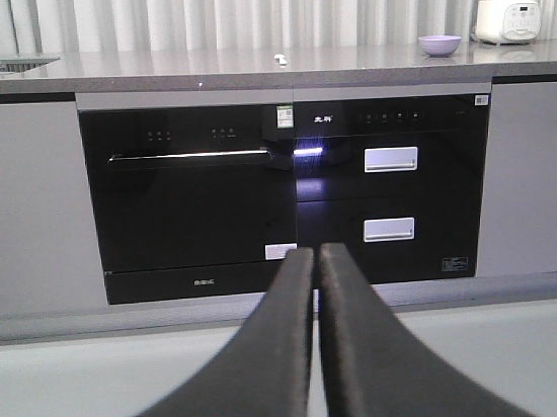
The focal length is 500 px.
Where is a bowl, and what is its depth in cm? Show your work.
Pixel: (435, 45)
Edge pixels: (420, 46), (458, 46)
Span in the image = 458 - 420 = 38 px
Real span ≈ 11.3 cm
Distance from the camera = focal length * real span / span in the image = 500 * 11.3 / 38 = 148.7 cm
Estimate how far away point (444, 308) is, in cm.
167.9
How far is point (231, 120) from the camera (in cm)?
140.7
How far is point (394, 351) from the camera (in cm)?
7.4
